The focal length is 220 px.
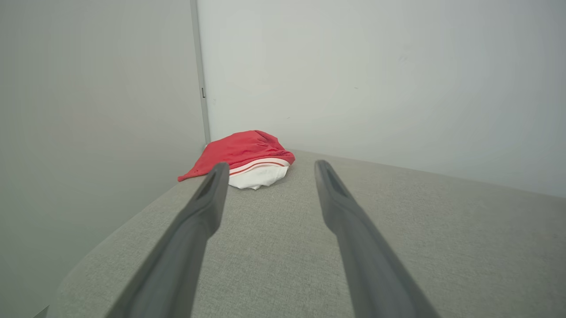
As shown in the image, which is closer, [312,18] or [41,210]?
[41,210]

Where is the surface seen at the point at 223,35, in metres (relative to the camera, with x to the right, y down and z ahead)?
(-0.197, -0.394, 0.720)

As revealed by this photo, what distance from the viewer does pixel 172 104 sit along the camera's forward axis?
692 millimetres

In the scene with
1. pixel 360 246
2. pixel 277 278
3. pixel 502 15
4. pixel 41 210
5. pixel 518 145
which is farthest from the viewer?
pixel 518 145

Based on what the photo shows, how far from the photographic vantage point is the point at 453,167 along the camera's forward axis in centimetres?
65.5

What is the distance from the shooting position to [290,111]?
748 millimetres

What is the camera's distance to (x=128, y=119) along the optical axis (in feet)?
1.85

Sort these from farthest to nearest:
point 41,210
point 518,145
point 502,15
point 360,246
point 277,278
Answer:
point 518,145, point 502,15, point 41,210, point 277,278, point 360,246

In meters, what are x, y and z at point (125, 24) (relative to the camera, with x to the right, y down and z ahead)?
(-0.384, -0.315, 0.511)

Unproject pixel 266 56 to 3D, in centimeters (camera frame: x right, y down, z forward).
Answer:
(-5.2, -31.4, 70.4)

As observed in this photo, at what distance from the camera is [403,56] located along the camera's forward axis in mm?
593

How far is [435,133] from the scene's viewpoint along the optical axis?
0.64 m

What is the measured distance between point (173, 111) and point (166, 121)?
1.69 inches

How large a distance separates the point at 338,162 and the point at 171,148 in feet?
1.79

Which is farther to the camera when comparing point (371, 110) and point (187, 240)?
point (371, 110)

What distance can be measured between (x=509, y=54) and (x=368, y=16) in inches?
14.56

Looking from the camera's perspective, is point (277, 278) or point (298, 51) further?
point (298, 51)

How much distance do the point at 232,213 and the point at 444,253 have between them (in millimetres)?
296

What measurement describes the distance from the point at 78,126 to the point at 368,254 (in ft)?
2.04

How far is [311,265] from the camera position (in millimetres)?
259

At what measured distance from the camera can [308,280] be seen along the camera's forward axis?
0.24m

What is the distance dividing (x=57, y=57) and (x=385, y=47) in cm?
76.4

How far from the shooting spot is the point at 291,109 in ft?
2.44
